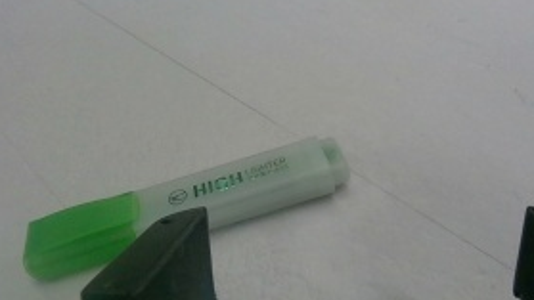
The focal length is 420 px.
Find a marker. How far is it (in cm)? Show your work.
Pixel: (297, 172)
Opposite edges: (23, 254), (343, 157)
Size in pixels = √((343 - 23)² + (254 - 157)²) = 334 px
True size ≈ 12.0 cm
Depth = focal length × true size / size in pixels = 420 × 12.0 / 334 = 15.1 cm
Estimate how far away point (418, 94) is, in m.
0.202
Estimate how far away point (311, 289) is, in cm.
14.4
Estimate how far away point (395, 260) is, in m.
0.148
